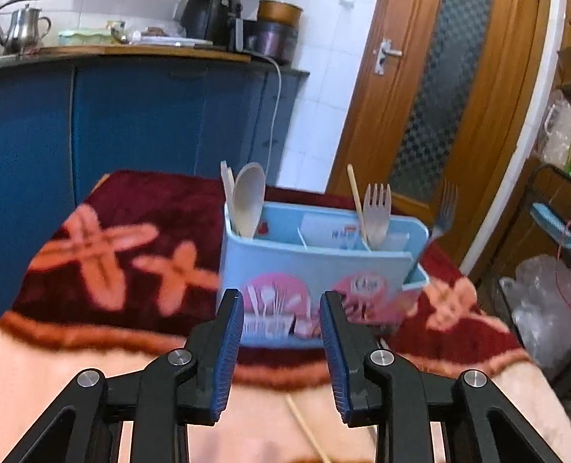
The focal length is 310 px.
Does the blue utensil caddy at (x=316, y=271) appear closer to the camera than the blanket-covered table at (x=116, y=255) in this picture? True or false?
True.
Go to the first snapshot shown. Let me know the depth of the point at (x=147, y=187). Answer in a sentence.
The distance from the camera to the point at (x=147, y=187) comes out to 43.6 cm.
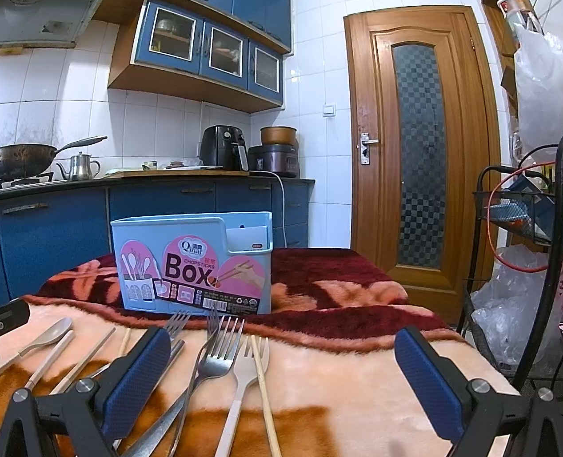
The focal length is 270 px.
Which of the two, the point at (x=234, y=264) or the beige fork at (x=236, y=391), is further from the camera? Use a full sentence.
Given the point at (x=234, y=264) and the beige fork at (x=236, y=391), the farther one from the lens is the point at (x=234, y=264).
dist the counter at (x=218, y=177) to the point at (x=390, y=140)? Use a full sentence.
The straight-line distance between the counter at (x=218, y=177) and the point at (x=390, y=140) is 91.7 cm.
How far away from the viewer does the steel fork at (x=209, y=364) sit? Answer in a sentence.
The distance from the camera to the steel fork at (x=209, y=364) comes out to 18.6 cm.
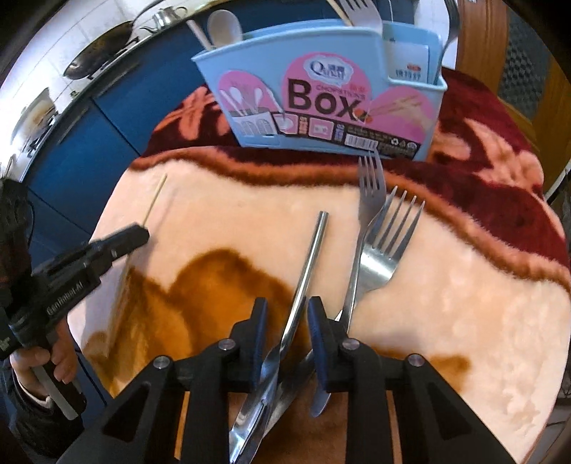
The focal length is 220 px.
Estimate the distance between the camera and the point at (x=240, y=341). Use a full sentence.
The camera is separated from the point at (x=240, y=341) by 8.2 cm.
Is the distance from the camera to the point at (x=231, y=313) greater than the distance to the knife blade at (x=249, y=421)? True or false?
True.
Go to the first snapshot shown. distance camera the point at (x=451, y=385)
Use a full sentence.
Relative to the camera, the point at (x=451, y=385) sits at a depth of 6.7 cm.
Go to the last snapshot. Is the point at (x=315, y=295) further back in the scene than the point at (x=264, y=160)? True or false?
False.
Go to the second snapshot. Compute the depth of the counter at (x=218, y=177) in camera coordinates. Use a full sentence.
Along the camera's viewing axis, the counter at (x=218, y=177) is 109.6 cm out.
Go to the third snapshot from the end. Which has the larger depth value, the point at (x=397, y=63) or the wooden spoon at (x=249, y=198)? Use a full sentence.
Of the point at (x=397, y=63) and the wooden spoon at (x=249, y=198), the more distant from the viewpoint is the point at (x=397, y=63).
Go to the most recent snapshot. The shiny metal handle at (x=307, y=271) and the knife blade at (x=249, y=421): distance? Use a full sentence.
Taking depth into account, the shiny metal handle at (x=307, y=271) and the knife blade at (x=249, y=421) are 9.2 cm apart.
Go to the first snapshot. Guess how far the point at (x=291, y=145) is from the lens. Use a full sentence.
From the look of it, the point at (x=291, y=145) is 168.3 cm from the camera.
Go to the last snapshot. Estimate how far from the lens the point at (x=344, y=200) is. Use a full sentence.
The range from the camera to the point at (x=344, y=200) is 14.6 cm.
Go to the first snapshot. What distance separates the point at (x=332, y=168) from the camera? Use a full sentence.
The point at (x=332, y=168) appears at a camera distance of 162.8 cm.
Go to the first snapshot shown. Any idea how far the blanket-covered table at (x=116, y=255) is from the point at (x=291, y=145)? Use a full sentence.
The actual distance between the blanket-covered table at (x=116, y=255) and the point at (x=291, y=145) is close to 148.9 cm.
